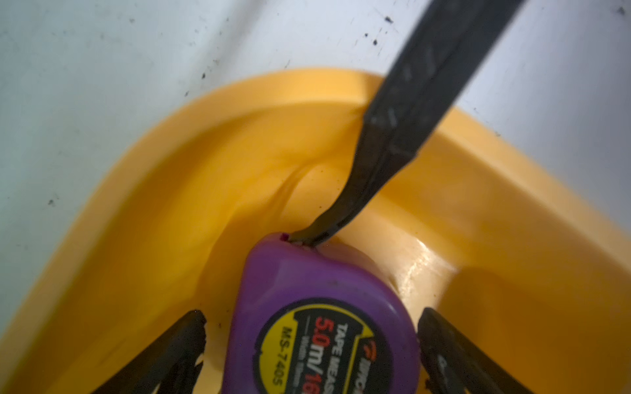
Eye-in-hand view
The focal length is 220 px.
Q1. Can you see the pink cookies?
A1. No.

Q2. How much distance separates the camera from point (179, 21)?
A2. ~0.100 m.

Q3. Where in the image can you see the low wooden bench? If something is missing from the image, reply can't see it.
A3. can't see it

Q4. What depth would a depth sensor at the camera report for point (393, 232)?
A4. ~0.106 m.

